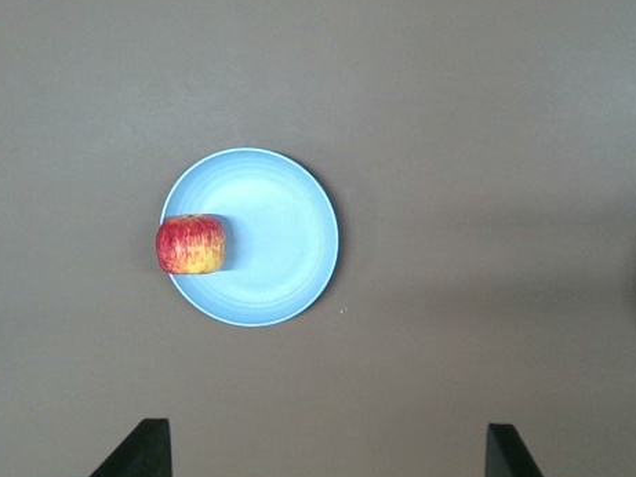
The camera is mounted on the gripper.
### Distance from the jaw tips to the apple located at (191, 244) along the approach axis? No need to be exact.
Around 15in.

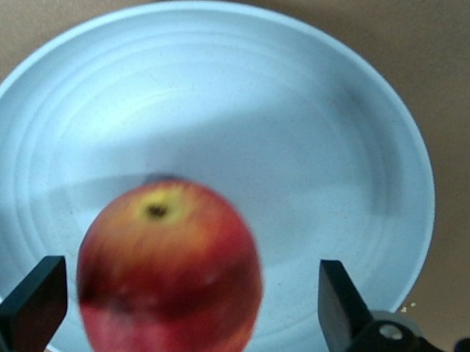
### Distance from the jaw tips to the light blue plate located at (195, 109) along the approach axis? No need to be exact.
Around 1in.

